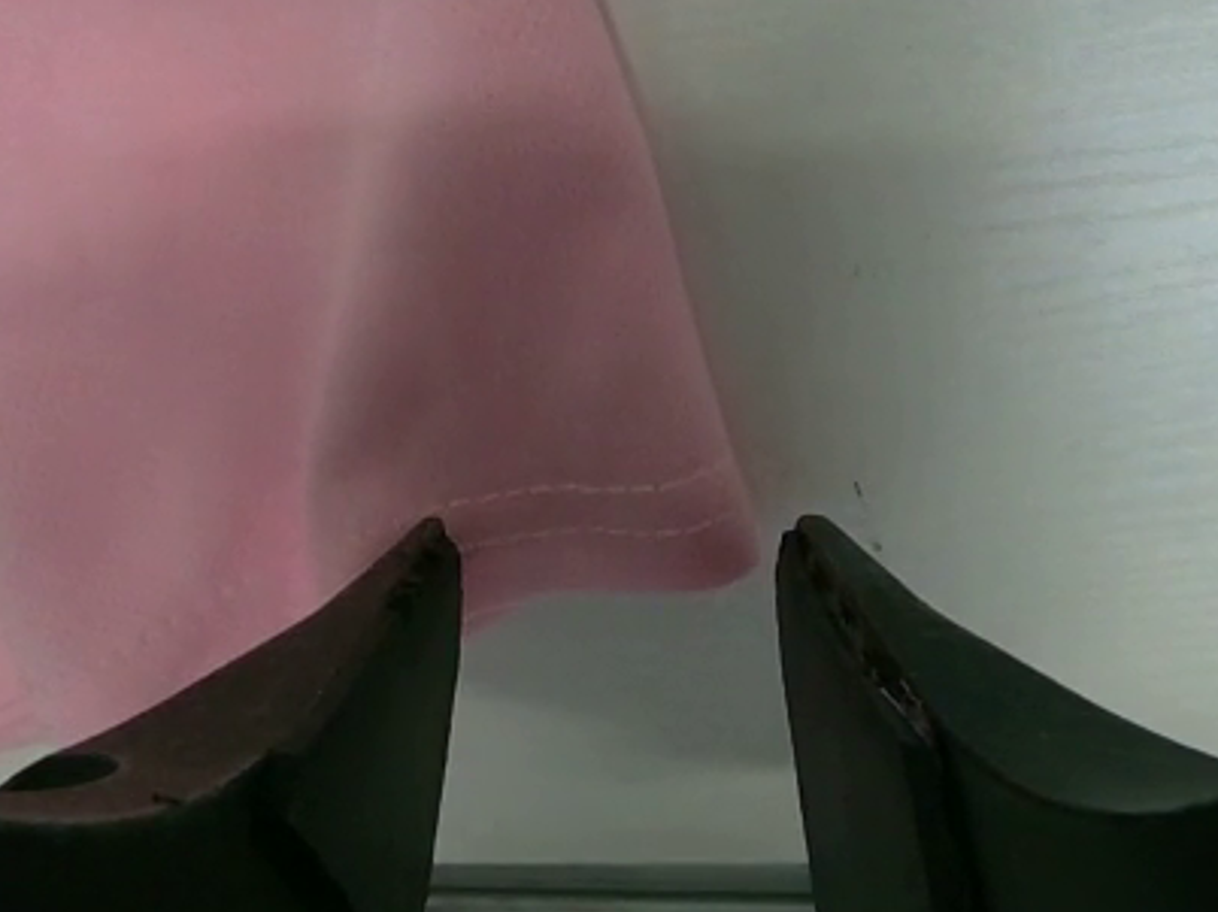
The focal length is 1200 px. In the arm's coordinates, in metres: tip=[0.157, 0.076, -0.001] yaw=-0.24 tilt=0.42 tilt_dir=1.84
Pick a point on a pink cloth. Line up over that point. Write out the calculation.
Pink cloth: pixel (153, 198)
Where the gripper would land: (631, 495)
Gap right in the image ≈ -0.061 m
Gap up in the image ≈ 0.039 m
Image right, in the arm's axes = (cos(yaw), sin(yaw)) = (cos(-0.24), sin(-0.24)) = (0.971, -0.238)
Image up, in the arm's axes = (-sin(yaw), cos(yaw)) = (0.238, 0.971)
Move = gap right × image right + gap up × image up = -0.061 × (0.971, -0.238) + 0.039 × (0.238, 0.971) = (-0.050, 0.052) m
New position = tip + move = (0.157, 0.076) + (-0.050, 0.052) = (0.107, 0.128) m
Length of the move = √((-0.050)² + 0.052²) = 0.072 m
Lined up before moving (within 0.02 m)? 0.072 ≥ 0.02, so no
